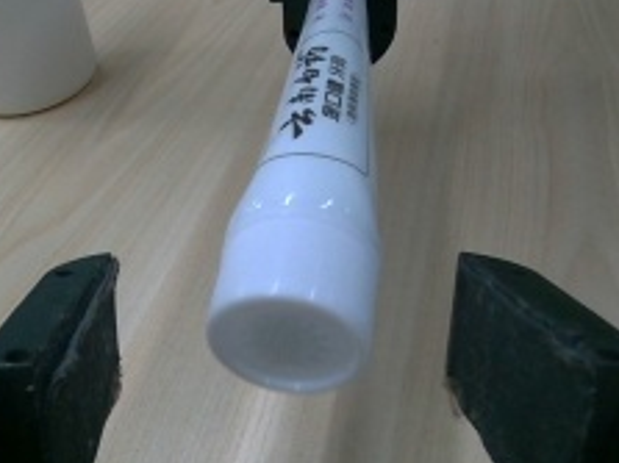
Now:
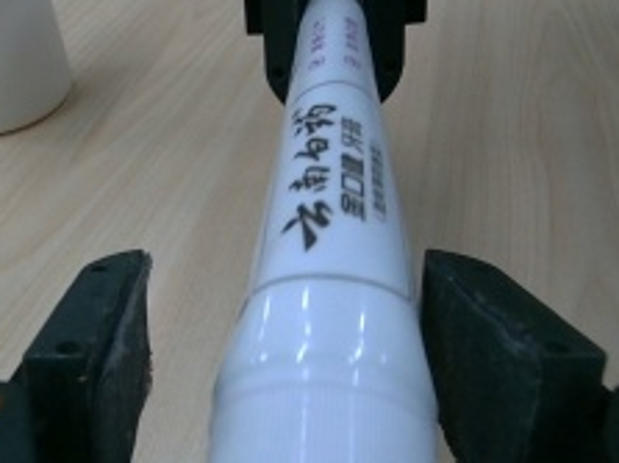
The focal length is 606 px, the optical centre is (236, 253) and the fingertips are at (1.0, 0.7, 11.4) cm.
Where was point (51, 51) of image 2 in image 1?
[77, 35]
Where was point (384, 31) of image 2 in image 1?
[383, 3]
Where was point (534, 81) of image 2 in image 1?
[540, 60]
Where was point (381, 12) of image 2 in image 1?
out of view
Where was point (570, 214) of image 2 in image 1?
[568, 186]
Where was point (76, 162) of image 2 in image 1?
[101, 139]
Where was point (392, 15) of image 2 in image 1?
out of view
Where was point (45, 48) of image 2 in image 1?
[72, 32]
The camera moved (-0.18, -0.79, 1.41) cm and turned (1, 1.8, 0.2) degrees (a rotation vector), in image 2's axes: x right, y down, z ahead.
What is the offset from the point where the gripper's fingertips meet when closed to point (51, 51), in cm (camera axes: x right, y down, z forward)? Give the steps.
Match in image 1: (77, 35)
Lens distortion: small
Corrected for the turn = (77, 35) rotated by (-1, -1.8, -0.2) degrees = (57, 46)
Parallax in x = 57 - 51 = 6 px, too small to triangulate
Depth: about 27.3 cm
Right of the camera = (x - centre x) * depth / focal length = (51 - 236) * 27.3 / 606 = -8.3 cm
Down from the camera = (y - centre y) * depth / focal length = (51 - 253) * 27.3 / 606 = -9.1 cm
Offset = (right, down, depth) - fingertips = (-8.3, -9.1, 27.3) - (1.0, 0.7, 11.4) = (-9.3, -9.8, 15.9) cm
Between the fingers? no
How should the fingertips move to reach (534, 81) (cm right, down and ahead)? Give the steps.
Match in image 1: (540, 60)
Lens distortion: small
Corrected for the turn = (540, 60) rotated by (-1, -1.8, -0.2) degrees = (514, 73)
Parallax in x = 514 - 534 = -20 px
Pixels from centre = 514 - 236 = 278 px
Depth = (focal length * move right - pixels from centre * move ahead) / parallax = (606 * (-0.18) - 278 * 1.41) / (-20) = (-109.08 - 391.98) / (-20) = -501.06 / (-20) = 25.1 cm
Right of the camera: about 12.5 cm
Down from the camera: about -7.2 cm
Offset = (right, down, depth) - fingertips = (12.5, -7.2, 25.1) - (1.0, 0.7, 11.4) = (11.5, -7.9, 13.7) cm
Between the fingers? no
